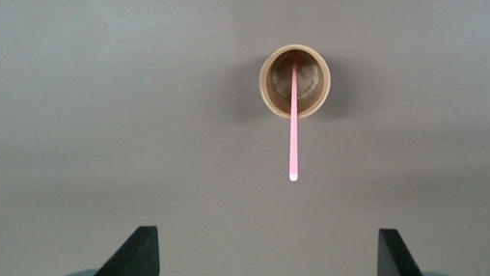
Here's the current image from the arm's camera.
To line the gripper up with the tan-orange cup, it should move 3.1 cm to the right and 3.9 cm up.
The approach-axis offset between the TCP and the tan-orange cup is 37.3 cm.
